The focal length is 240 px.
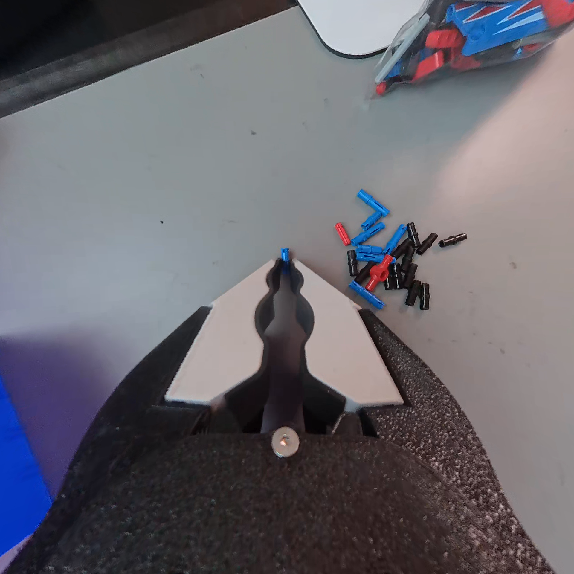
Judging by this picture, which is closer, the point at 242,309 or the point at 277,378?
the point at 242,309

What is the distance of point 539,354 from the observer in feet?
0.462

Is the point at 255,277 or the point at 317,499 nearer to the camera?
the point at 317,499

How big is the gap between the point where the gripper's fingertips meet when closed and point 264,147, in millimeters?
90

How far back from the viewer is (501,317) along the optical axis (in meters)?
0.146

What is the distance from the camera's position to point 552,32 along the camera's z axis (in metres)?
0.141

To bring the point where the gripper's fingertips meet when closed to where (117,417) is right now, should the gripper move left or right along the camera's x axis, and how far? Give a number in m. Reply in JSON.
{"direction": "left", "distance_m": 0.042}

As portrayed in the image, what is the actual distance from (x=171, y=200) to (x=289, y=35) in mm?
166

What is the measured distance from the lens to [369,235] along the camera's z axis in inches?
6.02

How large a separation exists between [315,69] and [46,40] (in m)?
0.220

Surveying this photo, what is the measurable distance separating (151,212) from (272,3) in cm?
20.4

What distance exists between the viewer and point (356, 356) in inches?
3.01

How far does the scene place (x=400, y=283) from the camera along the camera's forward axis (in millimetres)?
146

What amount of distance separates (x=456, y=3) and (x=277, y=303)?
0.200m

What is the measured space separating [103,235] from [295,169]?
13.8 centimetres

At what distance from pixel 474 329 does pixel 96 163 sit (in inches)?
10.85

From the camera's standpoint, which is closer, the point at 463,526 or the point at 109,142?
the point at 463,526

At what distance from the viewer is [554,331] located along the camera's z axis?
0.469 ft

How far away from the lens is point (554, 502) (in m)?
0.125

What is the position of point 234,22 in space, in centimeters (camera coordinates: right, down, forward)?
(-4.3, -21.6, 19.7)

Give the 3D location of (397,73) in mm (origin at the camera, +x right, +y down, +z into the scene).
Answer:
(77, -149, 168)

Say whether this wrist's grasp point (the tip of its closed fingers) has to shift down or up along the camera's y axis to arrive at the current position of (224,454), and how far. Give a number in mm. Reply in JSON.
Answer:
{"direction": "down", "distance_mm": 49}

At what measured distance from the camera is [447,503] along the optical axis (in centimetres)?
4.3

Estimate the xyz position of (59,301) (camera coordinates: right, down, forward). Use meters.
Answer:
(-0.144, 0.009, 0.153)

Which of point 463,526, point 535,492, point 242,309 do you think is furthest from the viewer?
point 535,492

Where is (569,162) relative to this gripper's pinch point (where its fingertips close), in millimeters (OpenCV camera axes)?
(194, -71, 13)

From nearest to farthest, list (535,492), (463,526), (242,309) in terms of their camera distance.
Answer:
(463,526), (242,309), (535,492)
